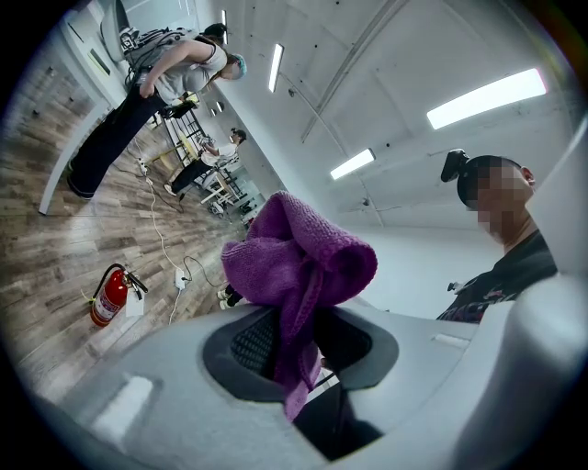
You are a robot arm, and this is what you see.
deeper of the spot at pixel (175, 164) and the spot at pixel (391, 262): spot at pixel (175, 164)
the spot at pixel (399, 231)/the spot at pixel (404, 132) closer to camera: spot at pixel (404, 132)
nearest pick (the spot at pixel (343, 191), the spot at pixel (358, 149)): spot at pixel (358, 149)
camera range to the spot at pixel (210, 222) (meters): 2.92
